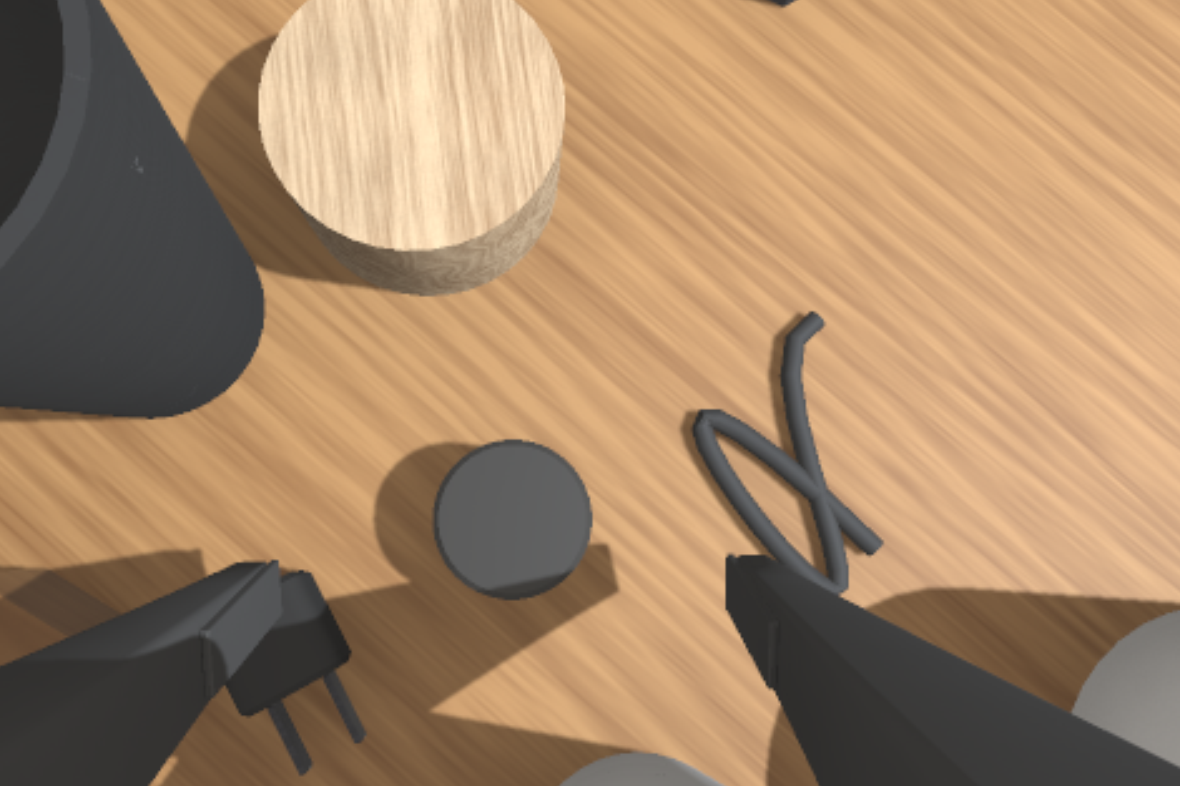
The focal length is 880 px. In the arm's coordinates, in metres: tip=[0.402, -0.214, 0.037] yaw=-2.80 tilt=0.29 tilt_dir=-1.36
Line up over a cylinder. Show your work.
Cylinder: pixel (513, 518)
Where the gripper would land: (505, 581)
Error right in the picture ~ 0.001 m
Error up in the picture ~ 0.012 m
Picture right, in the arm's axes = (cos(yaw), sin(yaw)) = (cos(-2.80), sin(-2.80)) = (-0.942, -0.335)
Picture up, in the arm's axes = (-sin(yaw), cos(yaw)) = (0.335, -0.942)
Move = error right * picture right + error up * picture up = 0.001 * (-0.942, -0.335) + 0.012 * (0.335, -0.942) = (0.003, -0.012) m
New position = tip + move = (0.402, -0.214) + (0.003, -0.012) = (0.405, -0.226) m
Distance to move = sqrt(0.003**2 + (-0.012)**2) = 0.012 m
Already lined up (within 0.02 m)? 0.012 < 0.02, so yes
